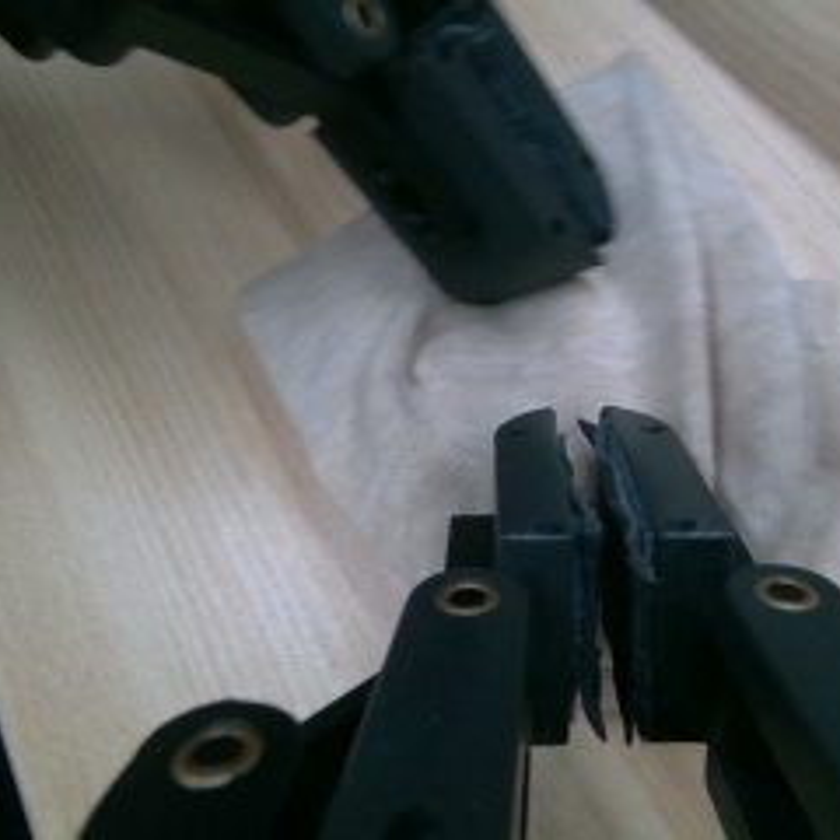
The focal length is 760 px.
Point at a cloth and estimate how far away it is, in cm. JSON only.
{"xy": [687, 337], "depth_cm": 10.4}
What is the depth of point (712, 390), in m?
0.104
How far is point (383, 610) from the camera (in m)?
0.123
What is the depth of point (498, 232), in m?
0.110
